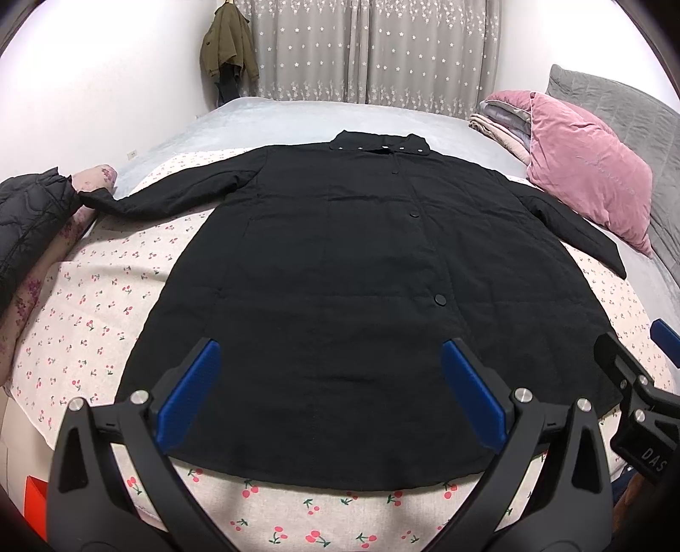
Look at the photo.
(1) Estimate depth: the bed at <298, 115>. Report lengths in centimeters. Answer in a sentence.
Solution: It's about 96.3cm away.
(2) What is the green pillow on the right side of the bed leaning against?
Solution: The pillow is pink, not green.
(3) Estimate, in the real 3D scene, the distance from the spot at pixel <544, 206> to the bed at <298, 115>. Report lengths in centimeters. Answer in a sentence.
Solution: I get 96.4cm.
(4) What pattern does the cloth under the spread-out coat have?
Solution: It has small red and pink cherry-like prints on a cream background.
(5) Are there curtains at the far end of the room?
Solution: Yes, there are.
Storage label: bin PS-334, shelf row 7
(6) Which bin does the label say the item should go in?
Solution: The label says it should go in bin PS-334.
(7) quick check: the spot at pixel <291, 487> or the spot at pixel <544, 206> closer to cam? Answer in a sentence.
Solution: I'd say the spot at pixel <291, 487>.
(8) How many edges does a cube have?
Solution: Twelve edges.
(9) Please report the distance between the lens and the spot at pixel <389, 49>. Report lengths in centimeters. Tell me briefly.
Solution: Estimated at 165.5cm.
